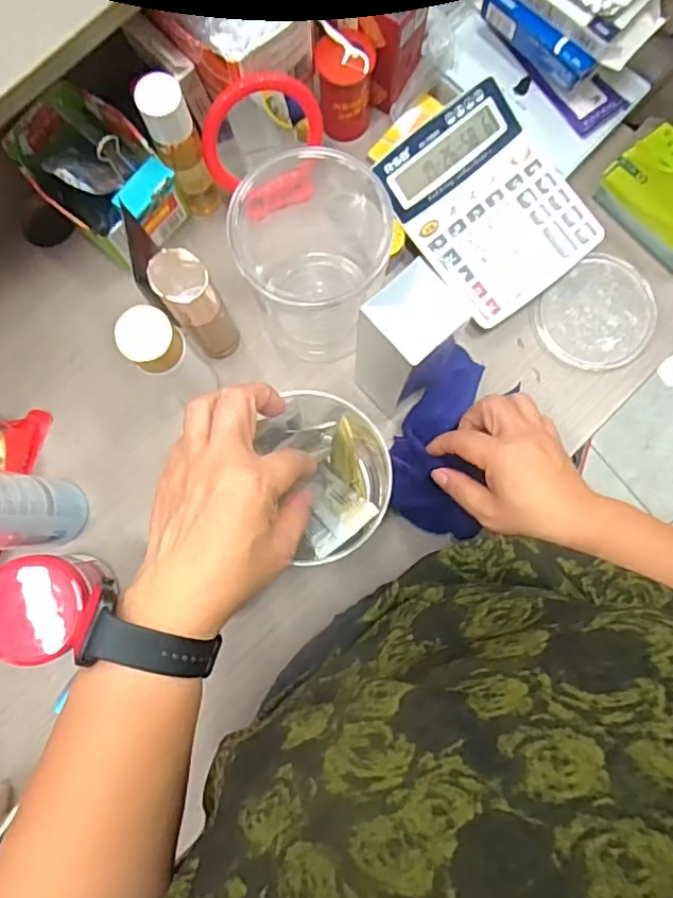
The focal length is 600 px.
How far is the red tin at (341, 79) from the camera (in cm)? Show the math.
Edges: (345, 28), (345, 142)
Physical size ~ 10.2 cm
Size in pixels = 142 - 28 = 114 px
Distance from the camera = focal length * physical size / size in pixels = 600 * 10.2 / 114 = 53.7 cm
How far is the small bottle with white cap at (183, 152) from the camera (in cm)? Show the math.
Edges: (148, 72), (204, 216)
Physical size ~ 12.7 cm
Size in pixels = sqrt((204 - 148)**2 + (216 - 72)**2) = 155 px
Distance from the camera = focal length * physical size / size in pixels = 600 * 12.7 / 155 = 49.2 cm
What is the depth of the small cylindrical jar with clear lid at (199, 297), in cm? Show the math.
Edges: (157, 252), (235, 351)
Physical size ~ 9.9 cm
Size in pixels = sqrt((235 - 157)**2 + (351 - 252)**2) = 126 px
Distance from the camera = focal length * physical size / size in pixels = 600 * 9.9 / 126 = 47.1 cm
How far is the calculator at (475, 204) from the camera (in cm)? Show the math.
Edges: (424, 124), (546, 290)
Physical size ~ 18.1 cm
Size in pixels = sqrt((546 - 424)**2 + (290 - 124)**2) = 206 px
Distance from the camera = focal length * physical size / size in pixels = 600 * 18.1 / 206 = 52.7 cm
